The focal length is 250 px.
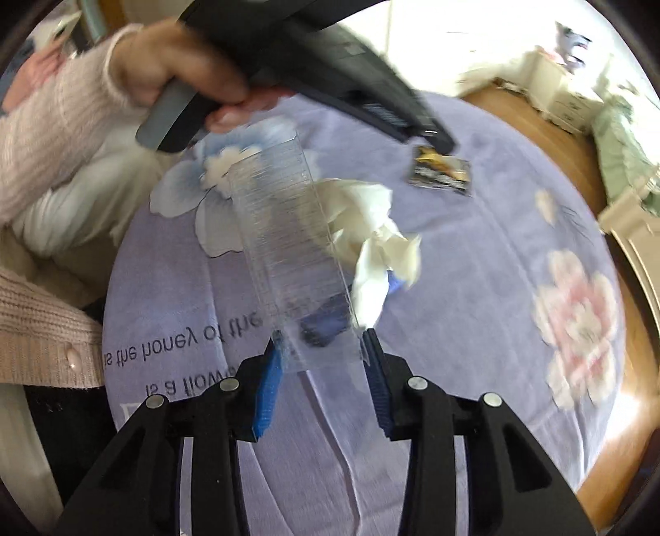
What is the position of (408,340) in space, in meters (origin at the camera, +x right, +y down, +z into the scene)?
(0.053, 0.041, 0.150)

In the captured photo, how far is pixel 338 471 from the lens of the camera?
11.9 cm

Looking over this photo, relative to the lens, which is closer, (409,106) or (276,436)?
(409,106)

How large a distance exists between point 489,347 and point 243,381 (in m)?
0.155

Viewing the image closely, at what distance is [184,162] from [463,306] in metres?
0.295

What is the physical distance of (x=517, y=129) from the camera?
3.575 feet

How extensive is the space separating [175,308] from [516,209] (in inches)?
12.08

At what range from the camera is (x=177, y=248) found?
0.609 ft

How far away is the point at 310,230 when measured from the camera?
10.8cm

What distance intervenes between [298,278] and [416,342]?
90mm

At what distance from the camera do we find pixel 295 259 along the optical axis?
110mm

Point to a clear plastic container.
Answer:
[288, 247]

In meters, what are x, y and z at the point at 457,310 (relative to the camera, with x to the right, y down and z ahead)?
(0.091, 0.024, 0.154)

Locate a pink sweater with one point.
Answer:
(49,123)

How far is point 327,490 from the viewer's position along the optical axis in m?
0.114

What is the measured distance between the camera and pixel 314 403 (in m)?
0.139

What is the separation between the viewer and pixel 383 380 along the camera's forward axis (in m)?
0.083

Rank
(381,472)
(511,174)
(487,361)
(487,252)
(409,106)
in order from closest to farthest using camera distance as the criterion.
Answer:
(409,106) < (381,472) < (487,361) < (487,252) < (511,174)

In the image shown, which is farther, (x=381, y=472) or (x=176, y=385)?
(x=176, y=385)

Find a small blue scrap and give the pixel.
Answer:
[395,284]
